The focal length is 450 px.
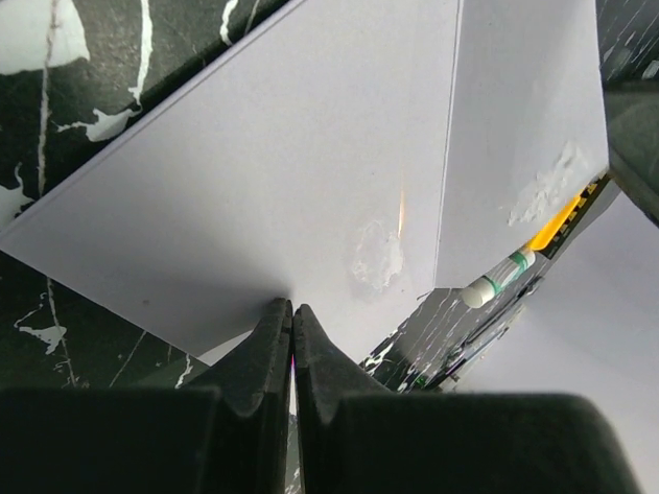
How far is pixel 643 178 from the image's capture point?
173 millimetres

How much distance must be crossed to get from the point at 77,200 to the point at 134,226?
0.013 meters

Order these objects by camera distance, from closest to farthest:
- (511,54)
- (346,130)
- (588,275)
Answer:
(346,130), (511,54), (588,275)

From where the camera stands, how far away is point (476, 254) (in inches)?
9.46

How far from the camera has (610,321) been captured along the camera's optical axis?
2.343 ft

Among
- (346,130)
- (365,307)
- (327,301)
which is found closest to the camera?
(346,130)

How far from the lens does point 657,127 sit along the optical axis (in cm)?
16.4

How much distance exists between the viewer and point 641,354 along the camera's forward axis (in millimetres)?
700

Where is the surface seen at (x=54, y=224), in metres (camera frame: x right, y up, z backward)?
(-0.045, 0.004, -0.071)

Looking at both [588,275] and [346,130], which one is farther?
[588,275]

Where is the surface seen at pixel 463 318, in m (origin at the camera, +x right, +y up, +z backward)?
(0.126, -0.067, -0.435)

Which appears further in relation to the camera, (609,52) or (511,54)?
(609,52)

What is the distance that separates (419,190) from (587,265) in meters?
0.657

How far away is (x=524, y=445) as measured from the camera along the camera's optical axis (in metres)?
0.032

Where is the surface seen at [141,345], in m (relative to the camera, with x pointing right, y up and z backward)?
(-0.047, -0.025, -0.110)

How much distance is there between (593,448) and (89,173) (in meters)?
0.073

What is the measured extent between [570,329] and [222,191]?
80.1cm

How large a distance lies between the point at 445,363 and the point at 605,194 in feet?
0.952

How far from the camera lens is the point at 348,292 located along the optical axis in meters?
0.180

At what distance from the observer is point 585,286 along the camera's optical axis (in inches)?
28.50

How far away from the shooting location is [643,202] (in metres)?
0.181
